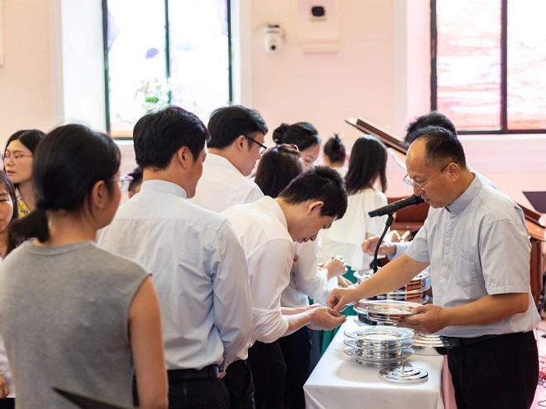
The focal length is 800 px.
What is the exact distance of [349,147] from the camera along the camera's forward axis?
297 inches

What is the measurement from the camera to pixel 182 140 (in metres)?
2.21

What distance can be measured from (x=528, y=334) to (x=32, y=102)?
642 cm

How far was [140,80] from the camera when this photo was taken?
8.64m

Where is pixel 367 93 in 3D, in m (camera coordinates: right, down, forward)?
(0.90, -1.05, 7.58)

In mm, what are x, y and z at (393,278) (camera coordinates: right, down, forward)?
(487, 298, 3222)

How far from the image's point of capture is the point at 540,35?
790 centimetres

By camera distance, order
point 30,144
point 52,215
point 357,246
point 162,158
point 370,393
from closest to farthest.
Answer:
point 52,215 → point 162,158 → point 370,393 → point 30,144 → point 357,246

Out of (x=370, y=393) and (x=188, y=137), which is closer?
(x=188, y=137)

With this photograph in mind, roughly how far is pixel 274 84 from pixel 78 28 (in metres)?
2.20

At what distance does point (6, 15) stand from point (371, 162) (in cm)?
458

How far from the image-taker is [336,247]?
523 centimetres

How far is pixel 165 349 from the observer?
2153 millimetres

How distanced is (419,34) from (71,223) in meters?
6.92

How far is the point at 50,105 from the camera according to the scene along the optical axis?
8.04 meters

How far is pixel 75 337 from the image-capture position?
5.10 ft

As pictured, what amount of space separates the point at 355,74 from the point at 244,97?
109 cm

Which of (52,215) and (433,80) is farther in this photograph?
(433,80)

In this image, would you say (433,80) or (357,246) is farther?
(433,80)

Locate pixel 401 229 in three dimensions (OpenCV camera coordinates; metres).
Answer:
(0.99, 0.19, 6.19)

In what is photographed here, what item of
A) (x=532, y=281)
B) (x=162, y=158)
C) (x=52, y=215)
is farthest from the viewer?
(x=532, y=281)

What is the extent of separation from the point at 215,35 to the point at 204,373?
22.4ft

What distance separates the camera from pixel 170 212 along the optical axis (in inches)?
84.5
